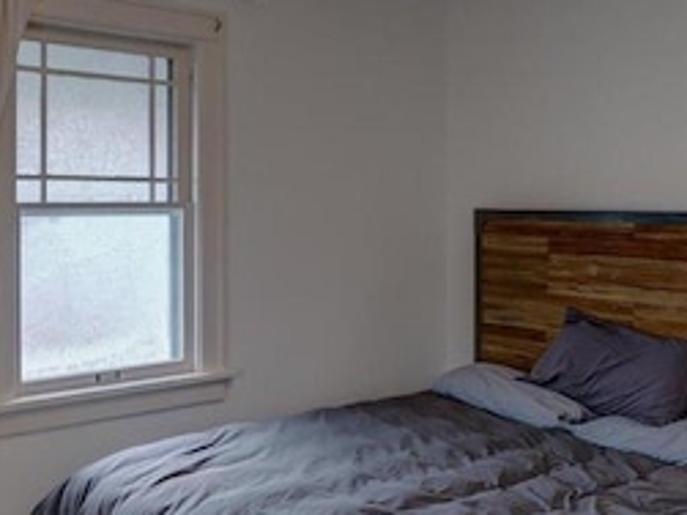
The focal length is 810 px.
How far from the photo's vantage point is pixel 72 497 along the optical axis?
8.09 feet

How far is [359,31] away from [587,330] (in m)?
1.72

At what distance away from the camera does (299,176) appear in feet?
12.1

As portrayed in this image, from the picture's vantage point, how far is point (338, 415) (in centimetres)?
328

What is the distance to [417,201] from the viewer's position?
13.8 ft

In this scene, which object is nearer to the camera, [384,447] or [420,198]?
[384,447]

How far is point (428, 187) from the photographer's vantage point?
427 cm

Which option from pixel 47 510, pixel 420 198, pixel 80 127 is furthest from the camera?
pixel 420 198

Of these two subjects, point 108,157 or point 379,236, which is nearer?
point 108,157

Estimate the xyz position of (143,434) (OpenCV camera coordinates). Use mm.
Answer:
(-799, 696, 3214)

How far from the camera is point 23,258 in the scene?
9.44ft

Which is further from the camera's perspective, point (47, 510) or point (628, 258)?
point (628, 258)

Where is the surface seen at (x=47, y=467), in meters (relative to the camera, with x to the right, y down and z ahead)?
(-1.09, 0.77, 2.95)

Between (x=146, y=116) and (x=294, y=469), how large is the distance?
152 centimetres

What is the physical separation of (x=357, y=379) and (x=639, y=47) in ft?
6.39

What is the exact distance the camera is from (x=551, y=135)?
12.8ft

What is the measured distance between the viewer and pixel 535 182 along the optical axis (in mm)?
3963

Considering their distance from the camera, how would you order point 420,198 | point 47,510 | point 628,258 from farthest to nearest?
point 420,198 > point 628,258 > point 47,510

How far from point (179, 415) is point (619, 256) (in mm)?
1968

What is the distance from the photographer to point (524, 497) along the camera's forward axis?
249cm

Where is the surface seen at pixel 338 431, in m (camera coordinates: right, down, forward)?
(-0.03, 0.63, 3.02)

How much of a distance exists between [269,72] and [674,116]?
1.70 metres

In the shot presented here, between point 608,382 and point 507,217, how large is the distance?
0.99 m
